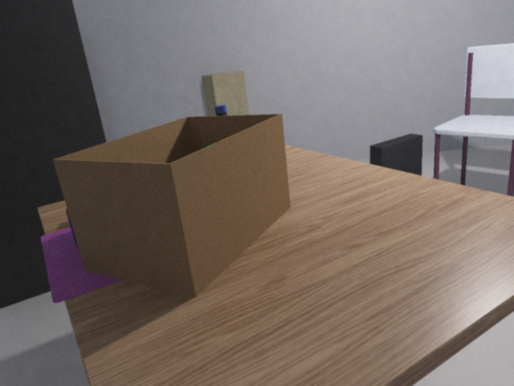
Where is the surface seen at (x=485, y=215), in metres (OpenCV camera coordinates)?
(0.453, 0.044, 0.800)

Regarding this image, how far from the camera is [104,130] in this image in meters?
3.47

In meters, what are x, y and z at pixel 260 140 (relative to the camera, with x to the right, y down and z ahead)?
(0.007, -0.104, 0.800)

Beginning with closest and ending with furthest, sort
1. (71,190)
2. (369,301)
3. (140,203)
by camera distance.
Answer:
1. (369,301)
2. (140,203)
3. (71,190)

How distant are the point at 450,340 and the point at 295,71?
117.11 inches

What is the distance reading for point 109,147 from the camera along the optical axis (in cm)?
79.2

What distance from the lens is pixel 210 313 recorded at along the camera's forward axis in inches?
23.57

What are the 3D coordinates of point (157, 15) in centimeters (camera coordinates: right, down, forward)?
(-77.1, -137.7, 314.0)

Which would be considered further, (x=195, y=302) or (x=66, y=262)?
(x=66, y=262)

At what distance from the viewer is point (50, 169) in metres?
1.81

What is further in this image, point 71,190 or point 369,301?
point 71,190

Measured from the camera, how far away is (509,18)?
119.50 inches

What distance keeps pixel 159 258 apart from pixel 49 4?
152.0cm

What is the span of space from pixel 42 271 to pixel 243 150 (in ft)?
5.18

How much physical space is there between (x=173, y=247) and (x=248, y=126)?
396 millimetres

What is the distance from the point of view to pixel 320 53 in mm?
3181

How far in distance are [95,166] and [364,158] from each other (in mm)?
3035

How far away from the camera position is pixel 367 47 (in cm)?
315.1

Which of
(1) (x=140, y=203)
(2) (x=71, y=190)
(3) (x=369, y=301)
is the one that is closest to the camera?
(3) (x=369, y=301)

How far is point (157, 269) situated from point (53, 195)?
1414 millimetres

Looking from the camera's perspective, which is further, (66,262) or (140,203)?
(66,262)

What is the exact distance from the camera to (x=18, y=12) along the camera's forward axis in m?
1.62

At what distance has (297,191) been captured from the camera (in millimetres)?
1048
